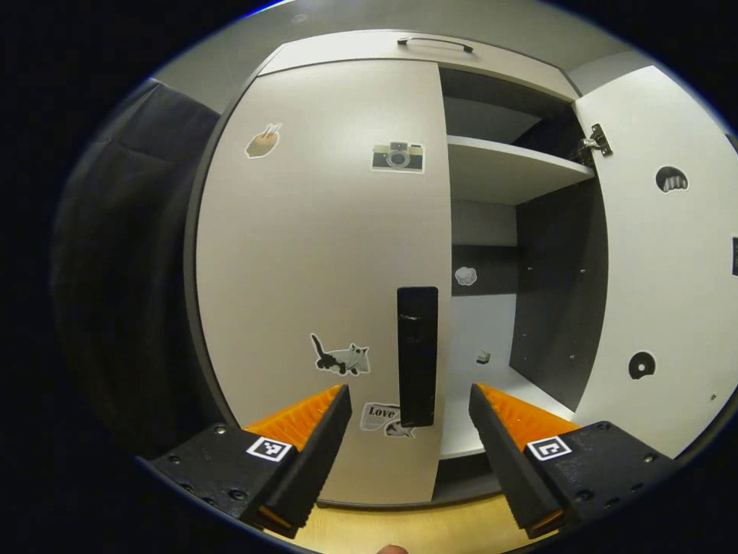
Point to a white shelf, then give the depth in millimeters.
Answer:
(510, 165), 252 millimeters

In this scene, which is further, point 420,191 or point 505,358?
point 505,358

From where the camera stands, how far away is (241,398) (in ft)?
0.75

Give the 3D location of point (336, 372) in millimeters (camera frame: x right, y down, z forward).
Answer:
(-34, 103, 219)

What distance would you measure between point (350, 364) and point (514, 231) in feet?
1.51

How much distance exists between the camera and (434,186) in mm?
200

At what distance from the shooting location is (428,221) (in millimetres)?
204

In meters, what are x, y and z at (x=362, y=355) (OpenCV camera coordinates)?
(-0.008, 0.081, 0.216)

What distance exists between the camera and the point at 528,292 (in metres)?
0.42

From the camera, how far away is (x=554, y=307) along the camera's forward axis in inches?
13.34

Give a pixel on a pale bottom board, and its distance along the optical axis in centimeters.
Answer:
(460, 429), 28.0 centimeters

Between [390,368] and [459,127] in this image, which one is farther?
[459,127]

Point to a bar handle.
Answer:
(433, 40)

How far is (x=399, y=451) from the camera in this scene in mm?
227

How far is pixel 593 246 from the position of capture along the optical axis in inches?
9.46

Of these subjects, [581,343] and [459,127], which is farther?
[459,127]

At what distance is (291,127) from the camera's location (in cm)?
19.6

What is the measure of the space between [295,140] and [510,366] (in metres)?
0.64

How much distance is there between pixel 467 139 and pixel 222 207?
0.27m

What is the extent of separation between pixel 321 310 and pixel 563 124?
0.48 meters
